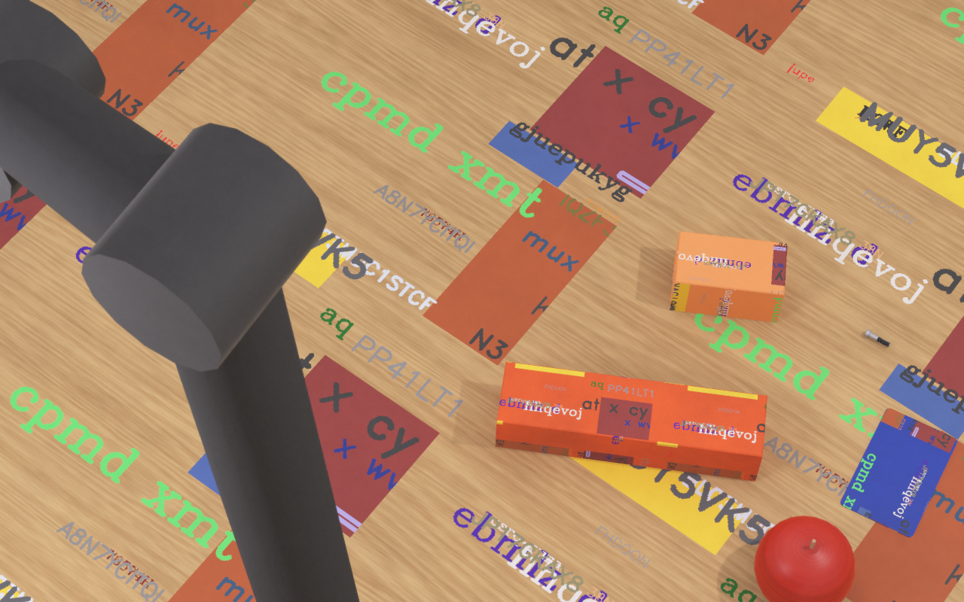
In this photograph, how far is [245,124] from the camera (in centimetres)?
163.8

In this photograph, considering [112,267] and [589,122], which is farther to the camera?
[589,122]

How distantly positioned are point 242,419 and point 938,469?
754 millimetres

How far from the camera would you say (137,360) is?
5.031 feet

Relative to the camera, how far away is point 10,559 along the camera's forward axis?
1.455m

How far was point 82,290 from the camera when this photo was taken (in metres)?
1.561

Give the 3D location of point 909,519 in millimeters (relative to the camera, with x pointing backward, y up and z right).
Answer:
(-1481, -150, 293)

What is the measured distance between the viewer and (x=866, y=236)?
1597 mm

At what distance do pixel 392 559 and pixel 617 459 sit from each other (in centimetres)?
17.1

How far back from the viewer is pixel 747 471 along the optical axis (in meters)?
1.482

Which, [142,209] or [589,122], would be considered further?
[589,122]

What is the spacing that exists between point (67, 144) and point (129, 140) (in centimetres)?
3.2

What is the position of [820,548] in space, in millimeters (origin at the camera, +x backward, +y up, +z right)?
(-1403, -161, 220)

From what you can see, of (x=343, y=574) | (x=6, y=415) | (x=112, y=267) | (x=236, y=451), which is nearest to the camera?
(x=112, y=267)

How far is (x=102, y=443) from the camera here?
4.920 feet

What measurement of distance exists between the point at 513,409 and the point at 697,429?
12.6cm

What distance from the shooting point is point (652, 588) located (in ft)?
4.766
